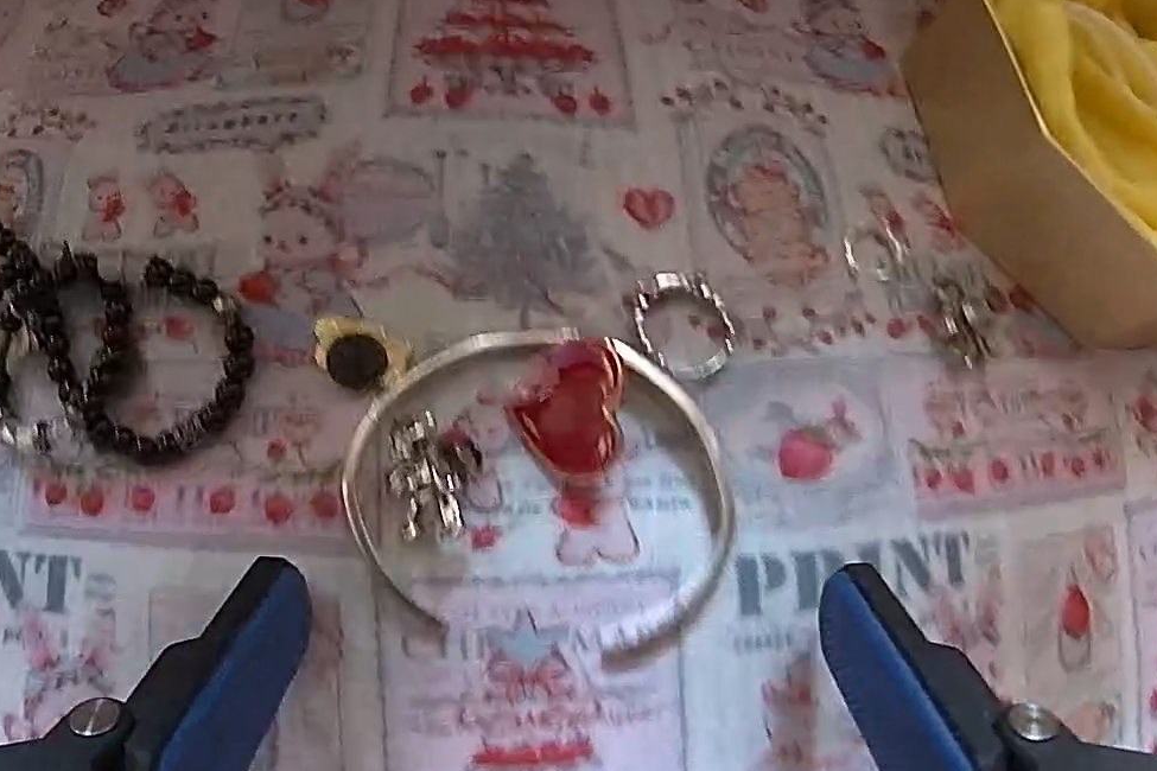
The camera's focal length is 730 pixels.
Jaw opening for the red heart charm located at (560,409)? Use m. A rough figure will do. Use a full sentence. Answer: A gripper closing on the red heart charm located at (560,409) needs an opening of about 0.02 metres.
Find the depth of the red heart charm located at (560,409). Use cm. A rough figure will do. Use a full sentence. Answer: From the lens, the red heart charm located at (560,409) is about 13 centimetres away.
